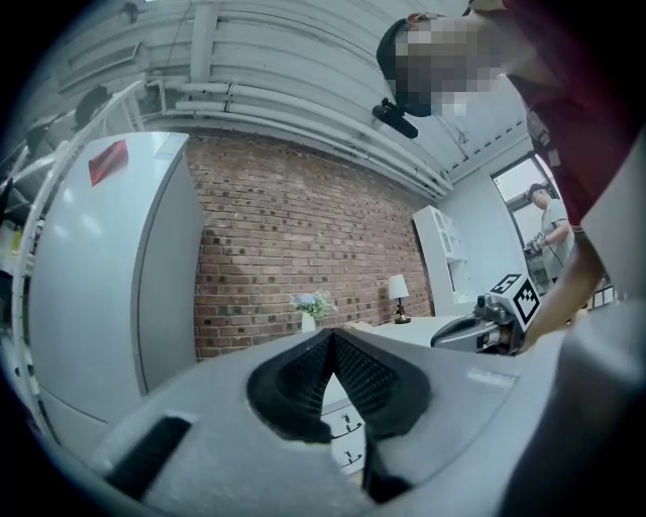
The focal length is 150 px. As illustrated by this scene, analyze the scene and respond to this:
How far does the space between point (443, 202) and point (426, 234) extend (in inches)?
57.99

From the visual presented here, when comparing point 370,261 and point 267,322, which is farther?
point 370,261

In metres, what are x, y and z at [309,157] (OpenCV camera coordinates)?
(-0.163, -1.004, 1.347)

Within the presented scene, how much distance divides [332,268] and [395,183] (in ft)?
5.614

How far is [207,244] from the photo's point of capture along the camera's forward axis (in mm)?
778

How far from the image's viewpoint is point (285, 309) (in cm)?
88.6

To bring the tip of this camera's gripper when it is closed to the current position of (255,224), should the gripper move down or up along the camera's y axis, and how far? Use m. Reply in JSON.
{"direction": "up", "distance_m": 0.274}

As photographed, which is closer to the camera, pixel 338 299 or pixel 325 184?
pixel 338 299

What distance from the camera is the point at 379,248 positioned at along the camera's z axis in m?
1.387

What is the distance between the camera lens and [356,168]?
5.348 feet

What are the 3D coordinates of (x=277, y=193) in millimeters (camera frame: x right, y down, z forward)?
(-371, -492, 1080)

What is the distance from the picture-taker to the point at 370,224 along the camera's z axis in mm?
1434

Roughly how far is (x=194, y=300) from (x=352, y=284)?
1.049 meters

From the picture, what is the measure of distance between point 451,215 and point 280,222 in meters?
2.874

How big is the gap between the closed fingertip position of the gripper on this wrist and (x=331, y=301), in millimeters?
956

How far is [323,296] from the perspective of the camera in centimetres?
79.1

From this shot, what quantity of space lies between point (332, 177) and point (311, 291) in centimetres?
110.7

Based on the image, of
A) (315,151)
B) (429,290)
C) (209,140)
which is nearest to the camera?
(209,140)

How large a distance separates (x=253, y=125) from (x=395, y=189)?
184.7 centimetres

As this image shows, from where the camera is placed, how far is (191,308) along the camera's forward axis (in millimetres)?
595

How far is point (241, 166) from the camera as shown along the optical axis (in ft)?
3.305

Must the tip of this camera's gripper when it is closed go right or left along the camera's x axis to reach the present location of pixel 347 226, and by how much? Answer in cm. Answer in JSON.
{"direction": "right", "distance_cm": 18.2}

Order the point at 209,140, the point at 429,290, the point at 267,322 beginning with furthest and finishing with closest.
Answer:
the point at 429,290 > the point at 209,140 > the point at 267,322

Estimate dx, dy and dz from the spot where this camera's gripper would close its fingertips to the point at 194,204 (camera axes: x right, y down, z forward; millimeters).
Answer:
(-615, -300, 443)

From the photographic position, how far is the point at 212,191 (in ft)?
2.829

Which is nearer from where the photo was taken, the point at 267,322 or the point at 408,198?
the point at 267,322

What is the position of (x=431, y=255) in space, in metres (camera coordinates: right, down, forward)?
(1.204, -0.021, 1.532)
